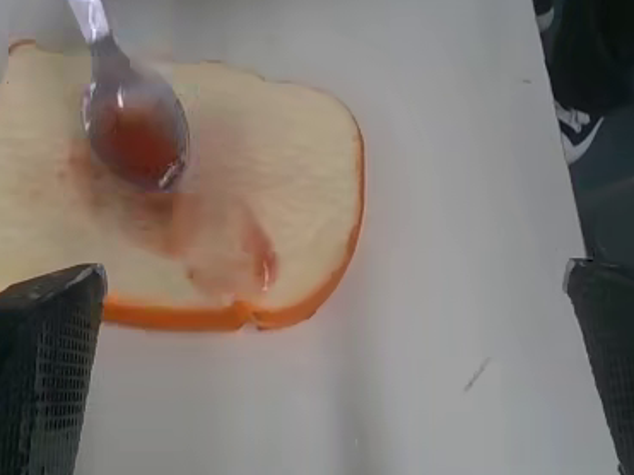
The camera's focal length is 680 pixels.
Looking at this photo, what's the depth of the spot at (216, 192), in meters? Roughly 0.219 meters from the viewpoint.
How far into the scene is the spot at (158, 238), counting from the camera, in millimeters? Looks like 208 millimeters.
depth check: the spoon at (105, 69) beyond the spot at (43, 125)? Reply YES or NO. NO
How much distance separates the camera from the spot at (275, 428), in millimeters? It's roughly 191 millimeters from the lens.
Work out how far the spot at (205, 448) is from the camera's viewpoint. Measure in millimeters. 186 millimeters.
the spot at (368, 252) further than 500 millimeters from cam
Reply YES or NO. NO
